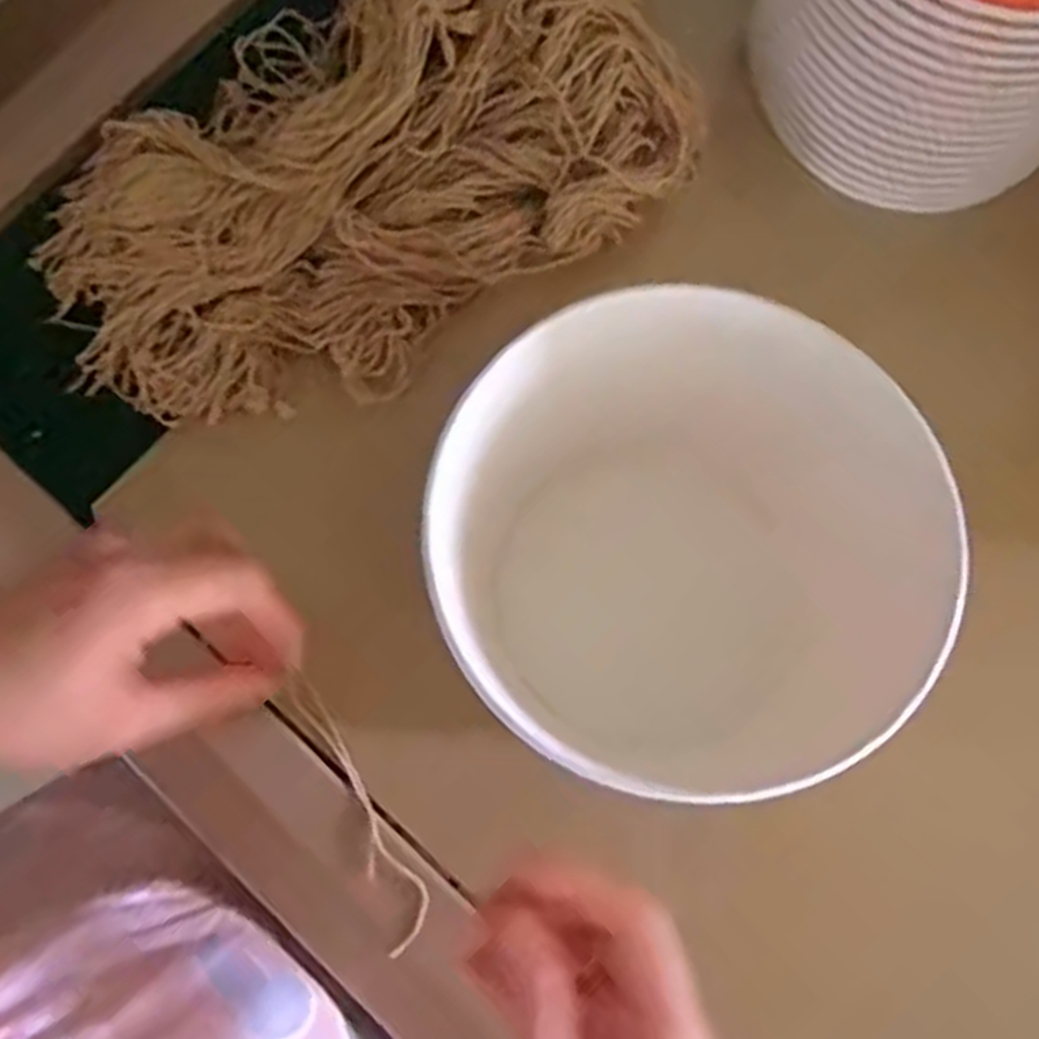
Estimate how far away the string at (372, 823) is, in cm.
41.5
